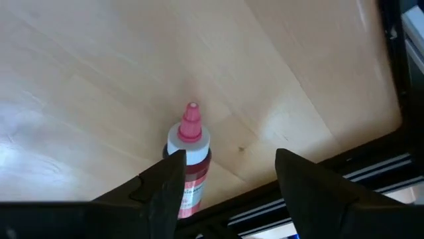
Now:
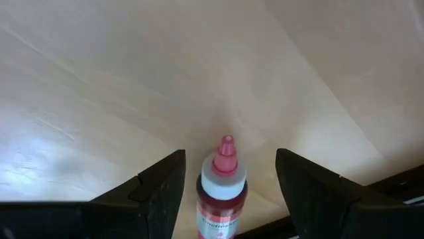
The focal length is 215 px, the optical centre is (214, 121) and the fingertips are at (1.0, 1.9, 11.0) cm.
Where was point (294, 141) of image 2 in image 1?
[259, 117]
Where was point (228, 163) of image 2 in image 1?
[193, 129]
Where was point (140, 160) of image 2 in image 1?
[104, 125]
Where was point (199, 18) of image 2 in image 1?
out of view
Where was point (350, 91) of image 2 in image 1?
[307, 72]
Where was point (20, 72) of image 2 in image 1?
out of view
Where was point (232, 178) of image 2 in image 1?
[197, 144]
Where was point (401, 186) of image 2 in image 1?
[346, 162]
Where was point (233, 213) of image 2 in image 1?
[197, 178]
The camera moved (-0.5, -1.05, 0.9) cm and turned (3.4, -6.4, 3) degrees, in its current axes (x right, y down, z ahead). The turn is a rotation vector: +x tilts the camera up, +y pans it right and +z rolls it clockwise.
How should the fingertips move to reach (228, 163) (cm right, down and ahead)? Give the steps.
Match in image 1: (193, 129)
Lens distortion: small
Without the rotation = (193, 129) rotated by (-3.4, 6.4, -3) degrees = (218, 142)
Parallax in y = 142 - 163 = -21 px
Pixels from centre = 142 - 121 = 21 px
Depth = (focal length * move down - pixels from centre * move ahead) / parallax = (215 * (-1.05) - 21 * 0.9) / (-21) = (-225.75 - 18.9) / (-21) = -244.65 / (-21) = 11.7 cm
Right of the camera = (x - centre x) * depth / focal length = (228 - 214) * 11.7 / 215 = 0.8 cm
Down from the camera = (y - centre y) * depth / focal length = (163 - 121) * 11.7 / 215 = 2.3 cm
From the fingertips = (right, down, depth) - fingertips = (0.8, 2.3, 11.7) - (1.0, 1.9, 11.0) = (-0.2, 0.4, 0.7) cm
Between the fingers? maybe
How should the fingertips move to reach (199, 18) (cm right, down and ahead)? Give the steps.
Match in image 1: out of view, so can't triangulate
Depth ≈ 9.6 cm
Right of the camera = (x - centre x) * depth / focal length = (199 - 214) * 9.6 / 215 = -0.7 cm
Down from the camera = (y - centre y) * depth / focal length = (18 - 121) * 9.6 / 215 = -4.6 cm
From the fingertips = (right, down, depth) - fingertips = (-0.7, -4.6, 9.6) - (1.0, 1.9, 11.0) = (-1.7, -6.5, -1.4) cm
Between the fingers? no
